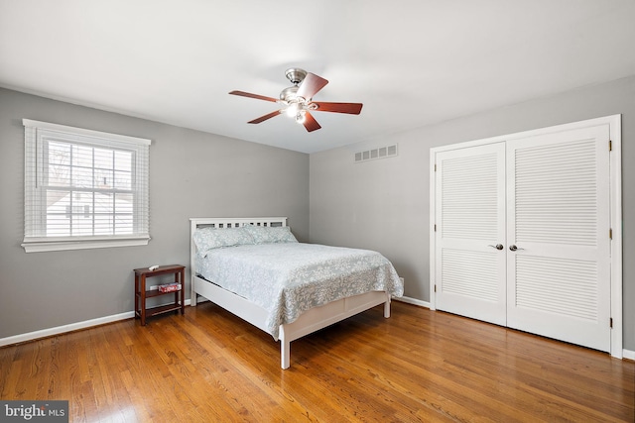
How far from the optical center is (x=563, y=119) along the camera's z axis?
112 inches

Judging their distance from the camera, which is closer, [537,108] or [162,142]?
[537,108]

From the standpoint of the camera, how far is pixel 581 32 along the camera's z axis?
191 centimetres

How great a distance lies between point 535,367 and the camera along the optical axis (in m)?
2.36

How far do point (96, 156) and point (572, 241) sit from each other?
5203 millimetres

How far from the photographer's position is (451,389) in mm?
2055

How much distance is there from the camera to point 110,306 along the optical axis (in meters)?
3.33

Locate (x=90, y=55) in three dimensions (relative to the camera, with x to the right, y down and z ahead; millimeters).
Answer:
(-1794, -1233, 2221)

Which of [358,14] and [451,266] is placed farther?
[451,266]

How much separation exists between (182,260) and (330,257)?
7.44 ft

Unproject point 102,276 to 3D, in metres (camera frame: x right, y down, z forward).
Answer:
(-2.50, 0.76, 3.27)

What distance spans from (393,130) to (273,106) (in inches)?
72.0

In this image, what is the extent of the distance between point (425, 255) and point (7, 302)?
4666 mm

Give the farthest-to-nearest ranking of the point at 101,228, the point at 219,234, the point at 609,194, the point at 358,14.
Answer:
the point at 219,234
the point at 101,228
the point at 609,194
the point at 358,14

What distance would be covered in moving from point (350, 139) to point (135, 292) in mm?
3697

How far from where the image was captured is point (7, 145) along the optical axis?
274 cm

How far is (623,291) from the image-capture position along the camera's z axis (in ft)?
8.32

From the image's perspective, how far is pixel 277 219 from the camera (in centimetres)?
504

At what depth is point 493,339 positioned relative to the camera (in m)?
2.90

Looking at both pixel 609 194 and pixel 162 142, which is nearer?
pixel 609 194

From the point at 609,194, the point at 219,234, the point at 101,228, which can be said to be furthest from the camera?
the point at 219,234

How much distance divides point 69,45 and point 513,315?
4.81 meters

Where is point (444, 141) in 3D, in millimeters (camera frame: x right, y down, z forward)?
(1663, -926, 3689)
